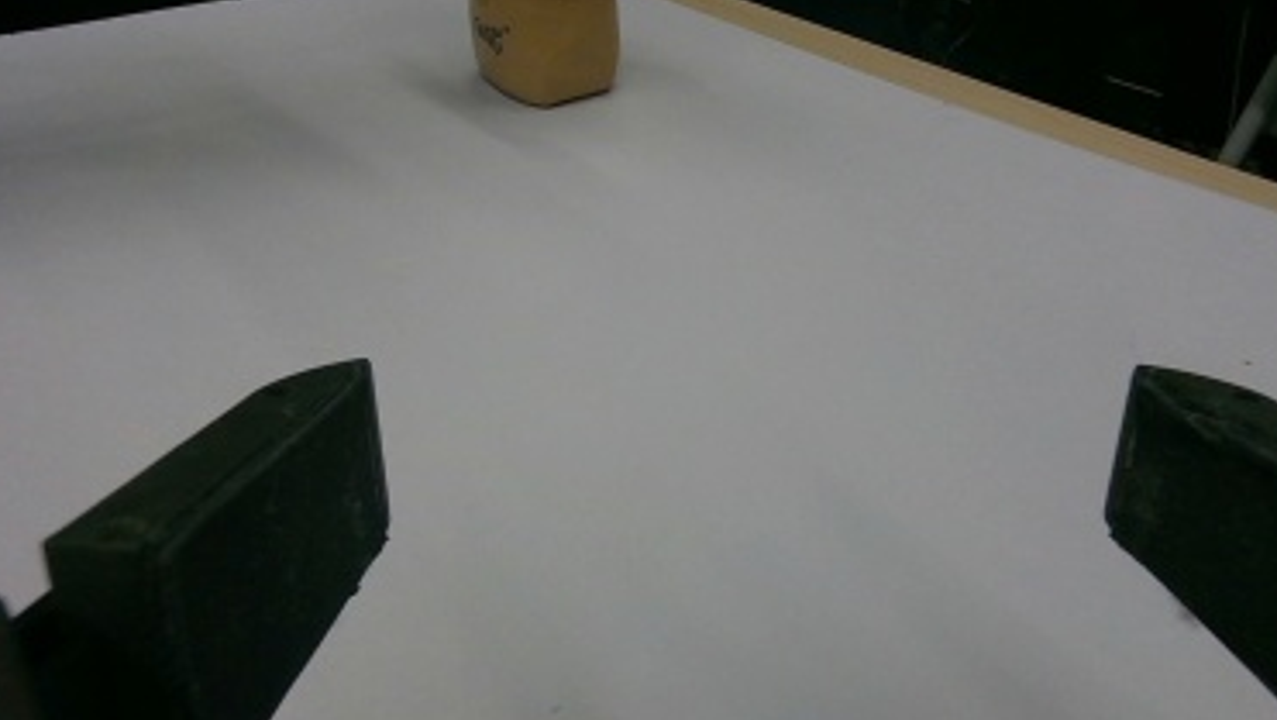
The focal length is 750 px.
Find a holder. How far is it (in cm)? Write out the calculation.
Location: (545, 12)
Edge pixels: (473, 19), (618, 12)
Apparent size = sqrt((618 - 473)**2 + (19 - 12)**2) = 145 px
Physical size ~ 7.3 cm
Depth = focal length * physical size / apparent size = 750 * 7.3 / 145 = 37.8 cm
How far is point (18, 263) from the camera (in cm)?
27.1
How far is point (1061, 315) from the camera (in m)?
0.271
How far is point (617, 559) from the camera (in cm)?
18.8
